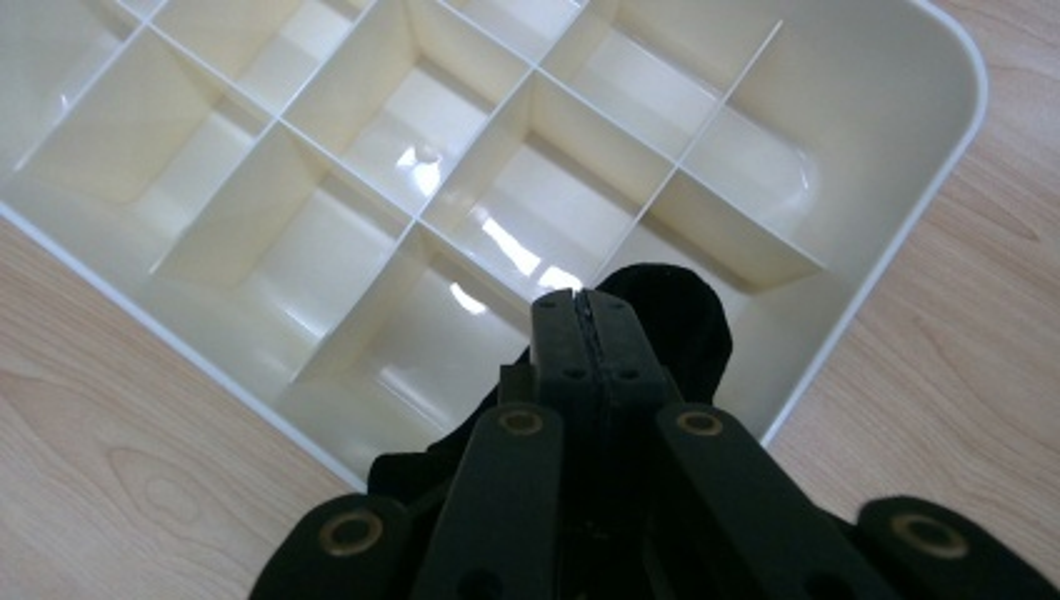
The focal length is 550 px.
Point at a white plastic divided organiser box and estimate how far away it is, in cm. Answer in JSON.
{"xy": [333, 111], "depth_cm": 20.0}
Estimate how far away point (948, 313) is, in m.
0.219
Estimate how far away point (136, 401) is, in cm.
21.4
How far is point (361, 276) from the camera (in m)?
0.218
